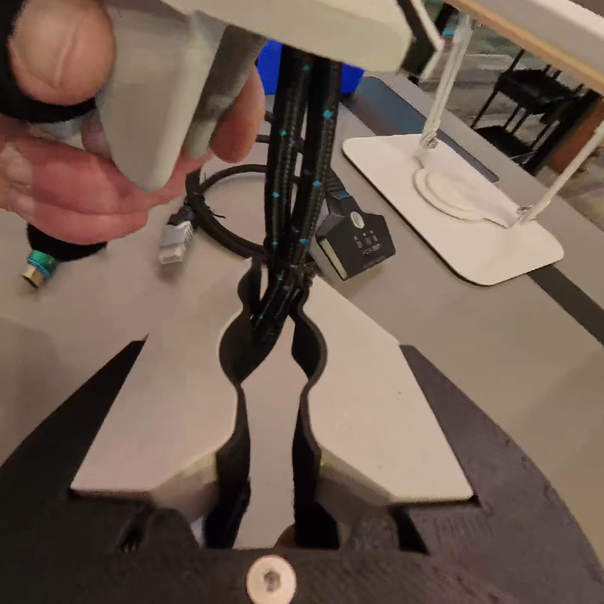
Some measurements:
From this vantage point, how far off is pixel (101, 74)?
It's 8.0 centimeters away.
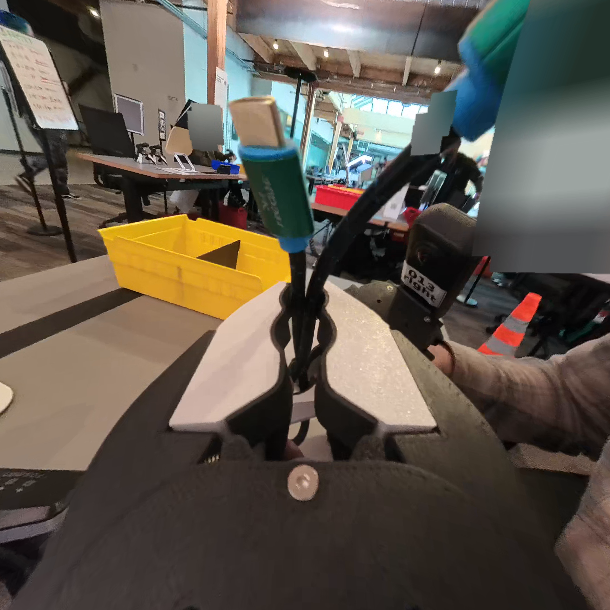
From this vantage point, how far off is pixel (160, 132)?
It's 303.8 centimeters away.
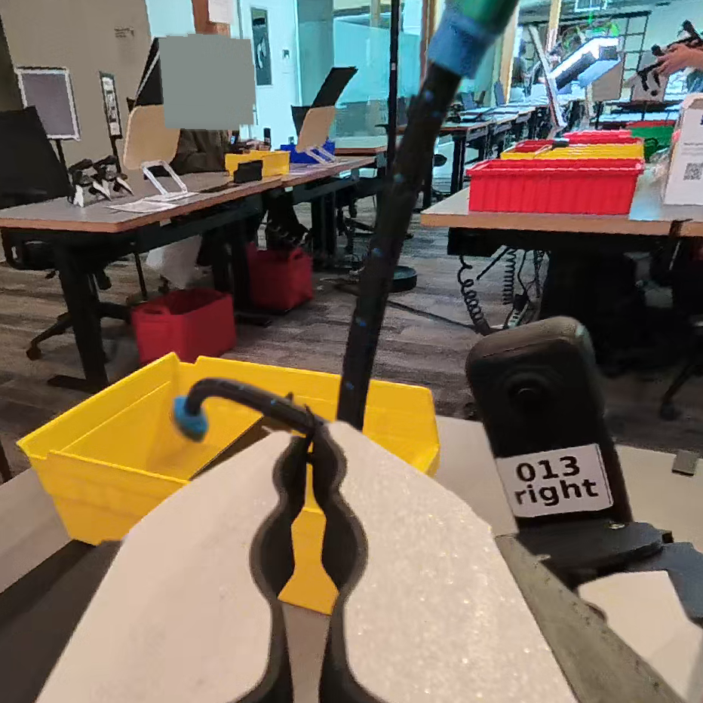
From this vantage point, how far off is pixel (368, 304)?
It's 13.5 centimeters away.
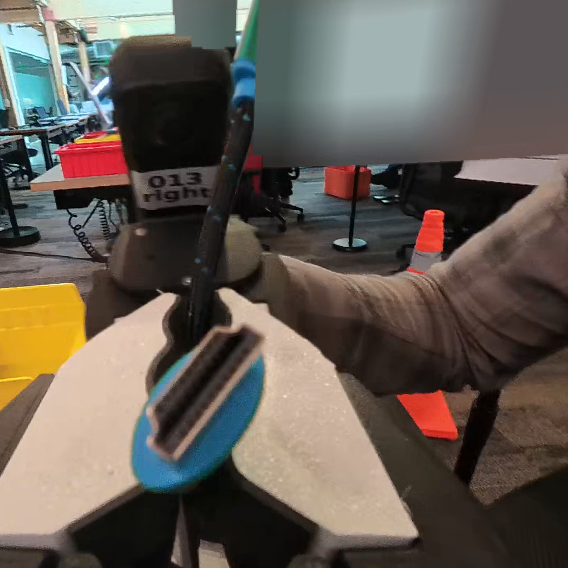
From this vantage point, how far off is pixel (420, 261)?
It's 140.4 centimeters away.
